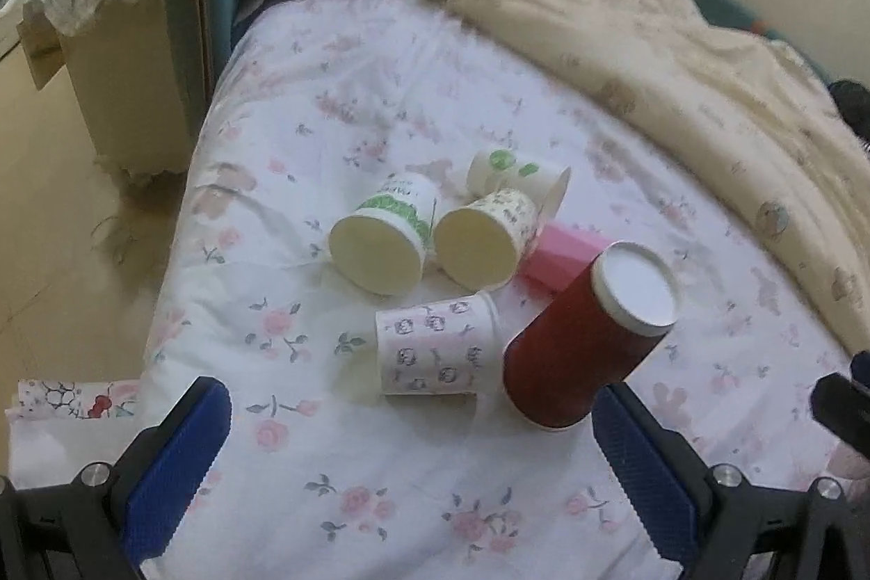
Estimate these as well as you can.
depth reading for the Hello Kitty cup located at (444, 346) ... 24.6 centimeters.
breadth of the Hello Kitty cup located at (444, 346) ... 7.4 centimeters.
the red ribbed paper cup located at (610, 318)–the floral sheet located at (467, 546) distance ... 15.9 centimeters.
